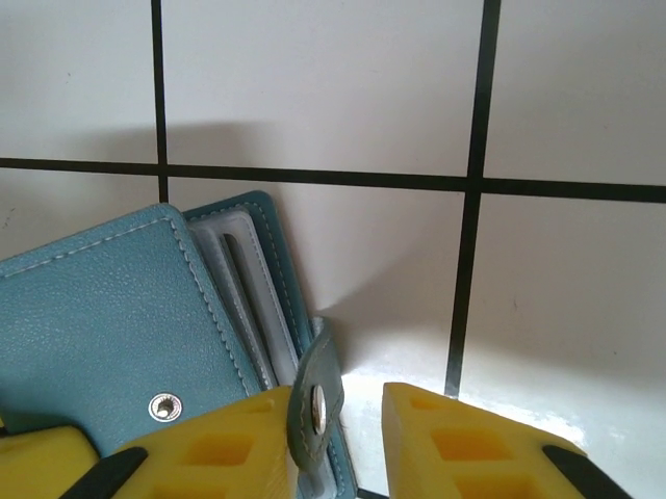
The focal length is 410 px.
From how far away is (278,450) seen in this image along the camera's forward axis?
0.064 meters

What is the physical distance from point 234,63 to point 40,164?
94 mm

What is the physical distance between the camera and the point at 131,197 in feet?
0.474

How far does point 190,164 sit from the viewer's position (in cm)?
13.3

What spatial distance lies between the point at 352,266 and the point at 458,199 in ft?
0.115

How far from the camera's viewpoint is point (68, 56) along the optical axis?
0.470 ft

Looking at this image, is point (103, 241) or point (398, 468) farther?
point (103, 241)

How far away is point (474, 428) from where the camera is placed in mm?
69

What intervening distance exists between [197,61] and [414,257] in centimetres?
8.9

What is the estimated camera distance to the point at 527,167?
99 millimetres

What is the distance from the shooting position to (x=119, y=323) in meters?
0.105

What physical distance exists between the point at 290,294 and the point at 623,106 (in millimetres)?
96

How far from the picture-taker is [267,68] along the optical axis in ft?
0.388

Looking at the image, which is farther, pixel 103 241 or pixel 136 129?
pixel 136 129

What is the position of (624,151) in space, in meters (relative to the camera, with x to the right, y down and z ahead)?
(0.066, -0.023, 0.092)

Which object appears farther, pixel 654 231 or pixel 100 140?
pixel 100 140

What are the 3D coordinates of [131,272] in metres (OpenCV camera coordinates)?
(-0.050, 0.005, 0.101)
